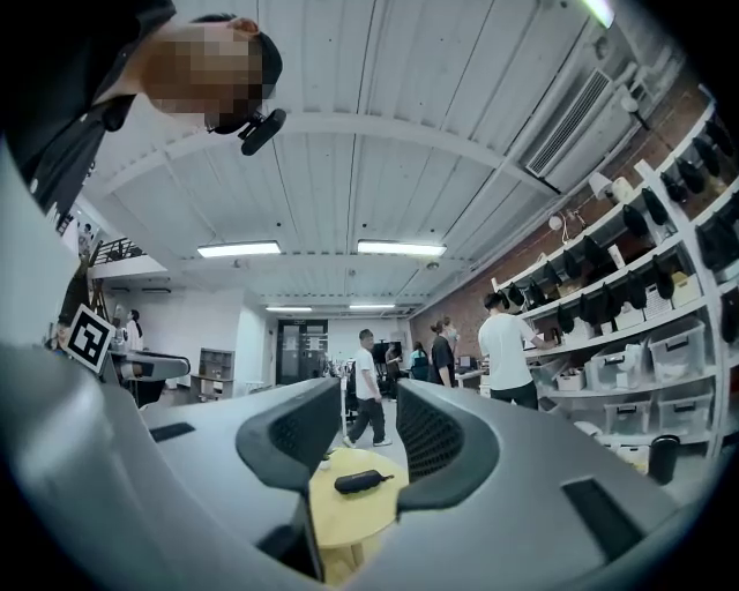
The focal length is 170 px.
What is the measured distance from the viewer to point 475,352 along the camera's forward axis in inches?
124.22

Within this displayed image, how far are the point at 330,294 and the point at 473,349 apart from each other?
379.6 centimetres

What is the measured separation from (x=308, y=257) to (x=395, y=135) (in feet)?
7.519

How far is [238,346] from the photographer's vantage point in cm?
342.0

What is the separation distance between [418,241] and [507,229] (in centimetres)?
158.3

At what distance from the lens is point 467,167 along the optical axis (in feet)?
4.904

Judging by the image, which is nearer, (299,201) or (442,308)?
(299,201)

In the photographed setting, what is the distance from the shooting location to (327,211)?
2082mm

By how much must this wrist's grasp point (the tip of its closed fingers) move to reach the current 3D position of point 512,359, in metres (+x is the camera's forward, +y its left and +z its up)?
(1.118, -1.293, -0.536)

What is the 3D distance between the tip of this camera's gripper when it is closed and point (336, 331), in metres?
5.276

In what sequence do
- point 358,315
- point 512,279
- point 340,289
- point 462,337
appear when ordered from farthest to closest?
point 358,315 > point 340,289 > point 462,337 > point 512,279

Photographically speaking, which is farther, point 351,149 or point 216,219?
point 216,219

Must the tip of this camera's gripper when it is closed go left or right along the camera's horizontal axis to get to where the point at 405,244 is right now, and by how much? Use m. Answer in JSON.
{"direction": "right", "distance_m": 0.508}

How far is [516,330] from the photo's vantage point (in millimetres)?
1263

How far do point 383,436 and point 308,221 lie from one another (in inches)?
124.29

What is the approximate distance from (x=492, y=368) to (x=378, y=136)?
2399 mm

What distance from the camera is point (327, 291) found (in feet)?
14.957

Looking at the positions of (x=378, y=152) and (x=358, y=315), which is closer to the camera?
(x=378, y=152)

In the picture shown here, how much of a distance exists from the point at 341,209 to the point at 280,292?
10.890ft

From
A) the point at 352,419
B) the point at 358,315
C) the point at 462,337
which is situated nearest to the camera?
the point at 352,419

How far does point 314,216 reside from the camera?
2.132m

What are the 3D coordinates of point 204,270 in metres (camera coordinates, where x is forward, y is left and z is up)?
(3.006, 3.565, 0.495)

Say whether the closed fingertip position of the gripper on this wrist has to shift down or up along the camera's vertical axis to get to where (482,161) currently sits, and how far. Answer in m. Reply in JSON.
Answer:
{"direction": "up", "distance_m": 1.294}

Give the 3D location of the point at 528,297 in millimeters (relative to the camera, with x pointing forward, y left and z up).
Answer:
(1704, -2001, -51)

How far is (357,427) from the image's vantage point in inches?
79.47

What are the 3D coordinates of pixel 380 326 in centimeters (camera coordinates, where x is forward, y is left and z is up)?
(550.9, -43.7, -106.1)

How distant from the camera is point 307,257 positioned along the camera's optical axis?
9.560 feet
